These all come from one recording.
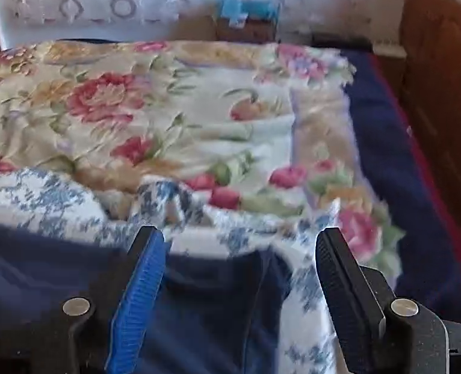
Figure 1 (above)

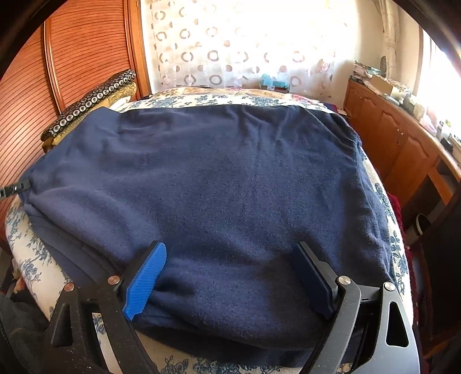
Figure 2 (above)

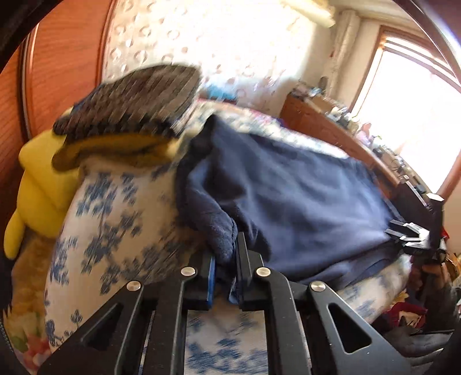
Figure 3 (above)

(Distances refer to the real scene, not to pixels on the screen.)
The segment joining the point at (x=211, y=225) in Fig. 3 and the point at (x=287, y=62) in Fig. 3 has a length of 239.1 centimetres.
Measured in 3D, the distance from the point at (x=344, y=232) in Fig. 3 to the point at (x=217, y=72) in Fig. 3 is 208.7 centimetres.
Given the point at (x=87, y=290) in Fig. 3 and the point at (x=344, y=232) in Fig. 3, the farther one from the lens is the point at (x=344, y=232) in Fig. 3.
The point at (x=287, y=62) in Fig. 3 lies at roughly 166.7 centimetres from the camera.
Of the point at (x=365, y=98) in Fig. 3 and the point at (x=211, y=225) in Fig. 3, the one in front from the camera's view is the point at (x=211, y=225) in Fig. 3.
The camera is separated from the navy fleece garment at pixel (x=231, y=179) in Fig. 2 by 12.9 centimetres.
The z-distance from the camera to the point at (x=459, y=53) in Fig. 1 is 126.1 centimetres.
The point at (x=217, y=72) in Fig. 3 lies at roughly 168.6 centimetres from the camera.
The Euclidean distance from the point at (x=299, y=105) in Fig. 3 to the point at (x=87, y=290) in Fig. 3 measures 231.8 centimetres.
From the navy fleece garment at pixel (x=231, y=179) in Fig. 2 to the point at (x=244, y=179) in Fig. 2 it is 0.9 centimetres.
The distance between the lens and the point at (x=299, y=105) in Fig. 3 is 184.5 centimetres.
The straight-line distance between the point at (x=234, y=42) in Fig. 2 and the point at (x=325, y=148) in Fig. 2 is 204.2 centimetres.
